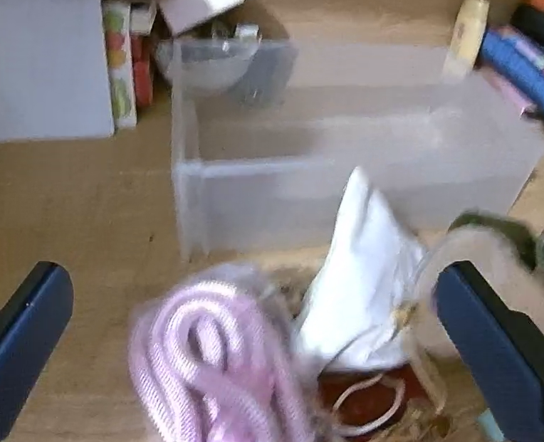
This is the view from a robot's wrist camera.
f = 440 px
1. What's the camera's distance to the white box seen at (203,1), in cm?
Its depth is about 33.8 centimetres.
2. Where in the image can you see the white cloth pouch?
(362,286)
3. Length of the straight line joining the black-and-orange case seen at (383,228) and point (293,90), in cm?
No black-and-orange case in view, so I can't say.
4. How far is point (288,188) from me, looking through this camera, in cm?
Estimated at 24.0 centimetres.
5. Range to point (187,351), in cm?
Around 19.7 centimetres.
